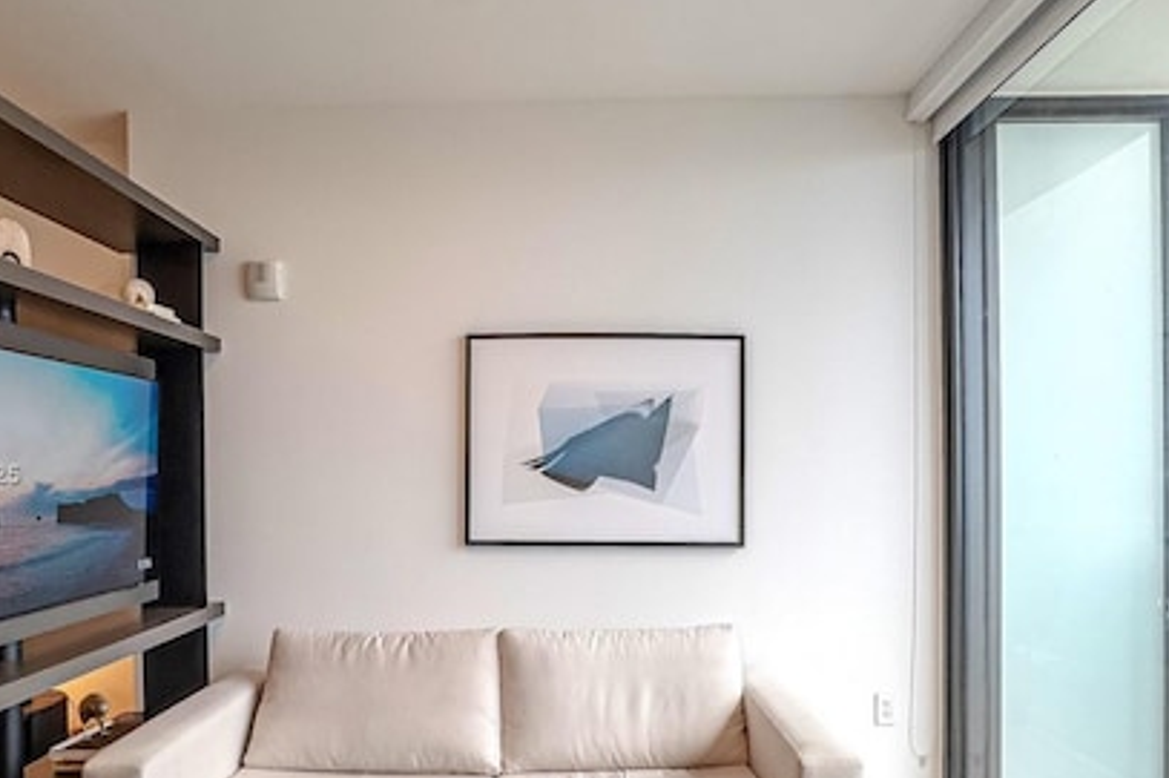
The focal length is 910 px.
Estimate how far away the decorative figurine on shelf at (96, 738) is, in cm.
285.5
